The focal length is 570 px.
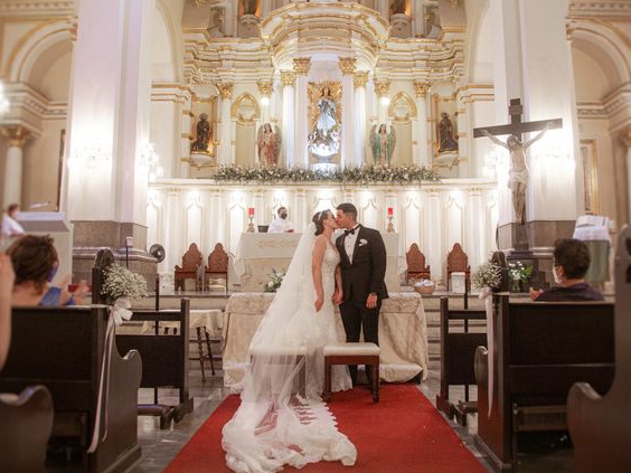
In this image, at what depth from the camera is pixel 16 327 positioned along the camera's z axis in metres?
3.02

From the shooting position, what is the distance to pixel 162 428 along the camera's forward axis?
14.8 ft

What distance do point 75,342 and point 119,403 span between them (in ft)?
1.83

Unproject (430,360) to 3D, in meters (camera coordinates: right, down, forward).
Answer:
(1.57, 1.70, 7.74)

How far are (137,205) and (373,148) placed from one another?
8376 millimetres

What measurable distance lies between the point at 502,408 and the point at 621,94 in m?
2.06

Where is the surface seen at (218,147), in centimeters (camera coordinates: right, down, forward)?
(-302, -279, 1765)

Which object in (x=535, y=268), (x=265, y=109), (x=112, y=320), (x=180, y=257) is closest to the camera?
(x=112, y=320)

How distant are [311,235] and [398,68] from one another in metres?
13.5

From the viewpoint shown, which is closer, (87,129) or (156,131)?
(87,129)

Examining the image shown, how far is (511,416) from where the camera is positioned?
135 inches

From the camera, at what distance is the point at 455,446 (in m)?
3.96

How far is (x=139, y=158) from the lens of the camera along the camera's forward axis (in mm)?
10386

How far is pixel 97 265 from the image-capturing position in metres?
4.13

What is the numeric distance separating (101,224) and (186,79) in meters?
8.82

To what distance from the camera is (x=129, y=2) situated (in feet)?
33.8

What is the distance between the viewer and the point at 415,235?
49.3 feet

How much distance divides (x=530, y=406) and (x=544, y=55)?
826 cm

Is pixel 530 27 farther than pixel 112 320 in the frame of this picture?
Yes

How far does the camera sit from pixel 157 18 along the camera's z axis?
15629mm

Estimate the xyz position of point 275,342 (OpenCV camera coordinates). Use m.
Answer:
(-0.35, 0.95, 5.07)

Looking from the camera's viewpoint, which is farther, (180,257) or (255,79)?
(255,79)

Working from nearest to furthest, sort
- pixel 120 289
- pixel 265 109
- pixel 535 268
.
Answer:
pixel 120 289 < pixel 535 268 < pixel 265 109
